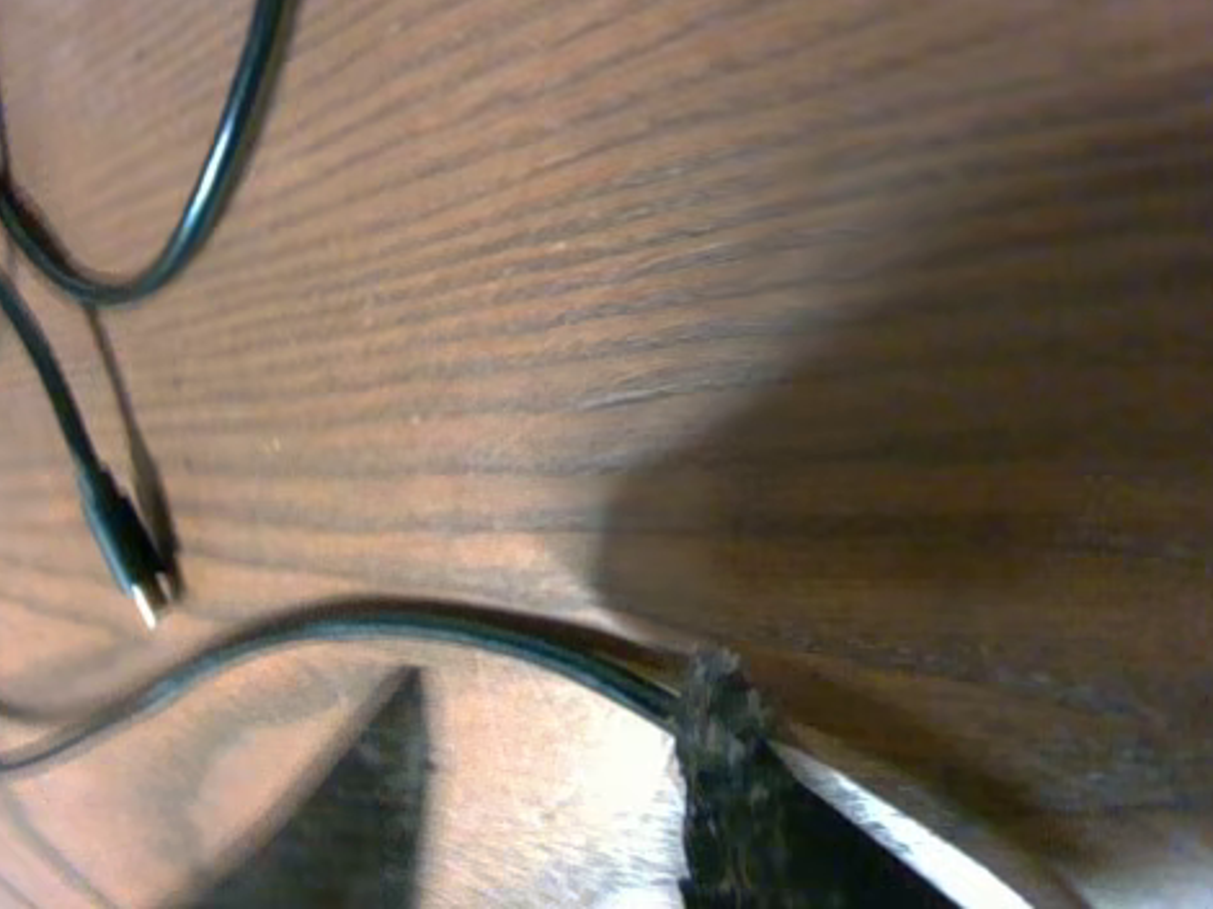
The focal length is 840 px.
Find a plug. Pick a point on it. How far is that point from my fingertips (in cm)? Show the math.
Where the fingertips would meet: pixel (535, 748), depth: about 9.5 cm
Plug: pixel (127, 548), depth: about 17.1 cm
Forward = object depth - fingertip depth = 17.1 - 9.5 = 7.6 cm
Right of the fingertips: about -8.4 cm
Down from the fingertips: about -1.3 cm
Straight-line distance = sqrt(forward^2 + right^2 + down^2) = sqrt(7.6^2 + (-8.4)^2 + (-1.3)^2) = 11.4 cm
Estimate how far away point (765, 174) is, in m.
0.097
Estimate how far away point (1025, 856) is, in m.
0.089
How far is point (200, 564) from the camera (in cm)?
16.7
